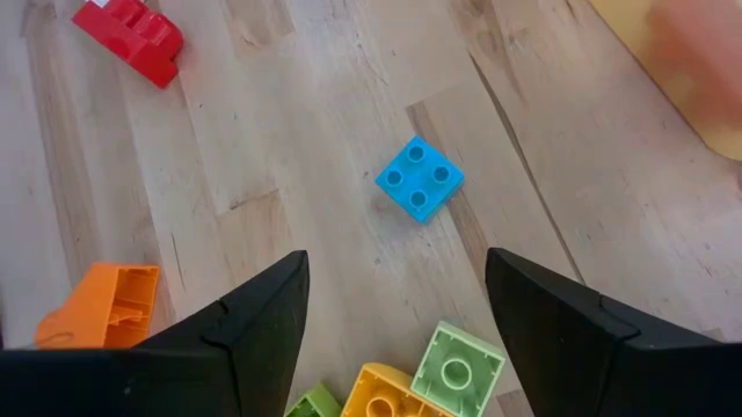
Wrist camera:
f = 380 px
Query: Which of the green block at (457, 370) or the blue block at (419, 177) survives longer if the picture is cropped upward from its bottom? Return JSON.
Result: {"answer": "the blue block"}
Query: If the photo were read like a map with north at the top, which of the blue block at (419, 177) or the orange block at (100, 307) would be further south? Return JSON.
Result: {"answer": "the orange block"}
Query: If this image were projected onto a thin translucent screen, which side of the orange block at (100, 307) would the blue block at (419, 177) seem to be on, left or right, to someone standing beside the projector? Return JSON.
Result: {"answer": "right"}
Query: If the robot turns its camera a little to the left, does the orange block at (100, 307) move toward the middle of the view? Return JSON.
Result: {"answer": "yes"}
